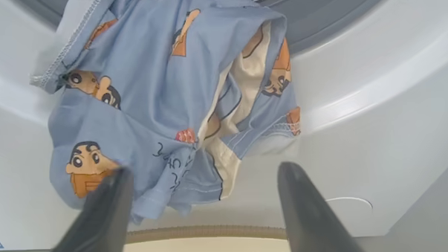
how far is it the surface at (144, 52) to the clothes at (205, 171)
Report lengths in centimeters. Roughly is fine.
From the surface at (144, 52) to the clothes at (205, 171) it is 8 centimeters.
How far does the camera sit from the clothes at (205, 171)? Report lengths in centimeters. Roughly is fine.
The clothes at (205, 171) is at a depth of 24 centimeters.
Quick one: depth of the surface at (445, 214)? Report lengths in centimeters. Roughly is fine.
The range from the camera to the surface at (445, 214) is 56 centimeters.
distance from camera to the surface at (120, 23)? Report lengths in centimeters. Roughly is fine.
From the lens, the surface at (120, 23) is about 23 centimeters away.
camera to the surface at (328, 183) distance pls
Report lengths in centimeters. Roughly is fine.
The z-distance from the camera to the surface at (328, 183) is 38 centimeters.
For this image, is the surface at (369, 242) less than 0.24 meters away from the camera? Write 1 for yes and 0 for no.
0
